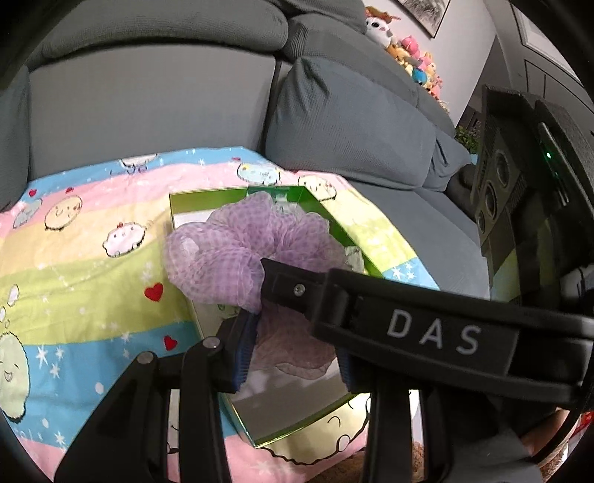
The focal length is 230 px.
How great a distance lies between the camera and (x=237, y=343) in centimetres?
7.7

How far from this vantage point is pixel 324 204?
1.623ft

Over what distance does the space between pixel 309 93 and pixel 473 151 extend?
1779 mm

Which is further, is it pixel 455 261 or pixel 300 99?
pixel 455 261

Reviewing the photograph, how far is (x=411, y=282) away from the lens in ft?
1.232

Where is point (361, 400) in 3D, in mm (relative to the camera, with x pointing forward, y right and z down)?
(199, 68, 172)

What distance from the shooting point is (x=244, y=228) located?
0.121 m

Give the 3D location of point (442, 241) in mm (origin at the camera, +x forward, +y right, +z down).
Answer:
(600, 443, -3)

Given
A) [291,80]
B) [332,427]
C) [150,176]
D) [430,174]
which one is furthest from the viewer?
[430,174]

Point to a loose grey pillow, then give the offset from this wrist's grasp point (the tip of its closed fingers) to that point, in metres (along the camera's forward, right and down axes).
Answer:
(349, 123), offset (0.385, 0.131, -0.340)

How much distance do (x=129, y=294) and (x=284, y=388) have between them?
0.196 meters

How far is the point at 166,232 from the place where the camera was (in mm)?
278

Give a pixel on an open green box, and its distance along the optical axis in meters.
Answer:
[186, 208], 0.261 meters

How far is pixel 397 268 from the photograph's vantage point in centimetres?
39.6

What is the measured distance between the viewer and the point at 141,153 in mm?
439

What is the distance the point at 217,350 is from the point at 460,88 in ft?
7.135

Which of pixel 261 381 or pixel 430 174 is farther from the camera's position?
pixel 430 174

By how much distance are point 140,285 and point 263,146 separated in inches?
21.43

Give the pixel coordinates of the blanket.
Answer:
(85,282)

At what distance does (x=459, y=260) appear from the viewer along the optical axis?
0.553 meters

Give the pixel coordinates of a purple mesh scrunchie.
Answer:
(238, 245)
